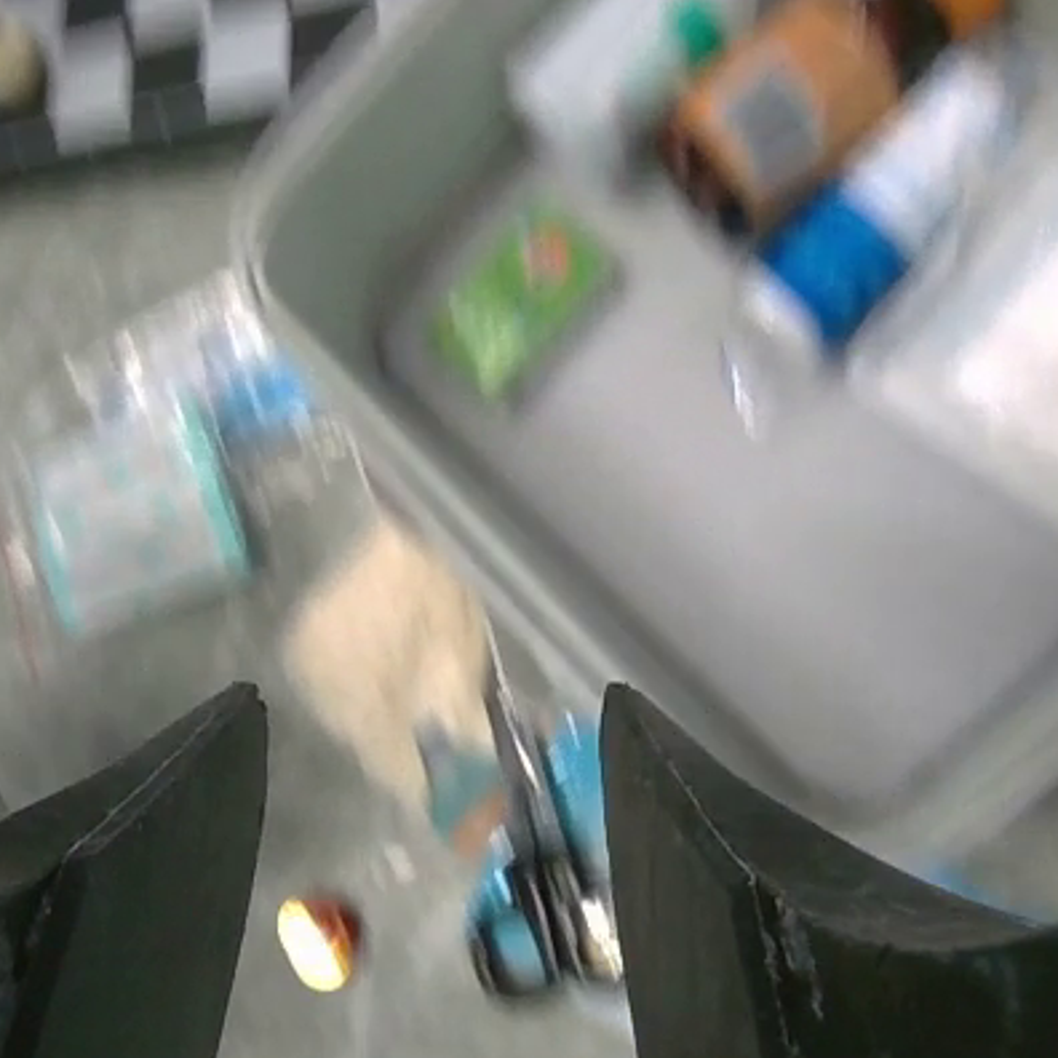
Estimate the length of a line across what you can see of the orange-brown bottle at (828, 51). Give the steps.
Actual span ≈ 4.5 cm
Endpoints: (783, 4), (888, 114)
Span in the image = √((888 - 783)² + (114 - 4)²) = 152 px
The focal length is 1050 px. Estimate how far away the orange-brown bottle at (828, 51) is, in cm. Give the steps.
Depth = focal length · actual span / span in the image = 1050 · 4.5 / 152 = 31.1 cm
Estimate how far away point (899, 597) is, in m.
0.30
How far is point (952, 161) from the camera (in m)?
0.28
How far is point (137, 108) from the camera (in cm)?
41.3
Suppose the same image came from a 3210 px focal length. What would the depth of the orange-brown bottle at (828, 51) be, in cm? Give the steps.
Depth = focal length · actual span / span in the image = 3210 · 4.5 / 152 = 95.0 cm
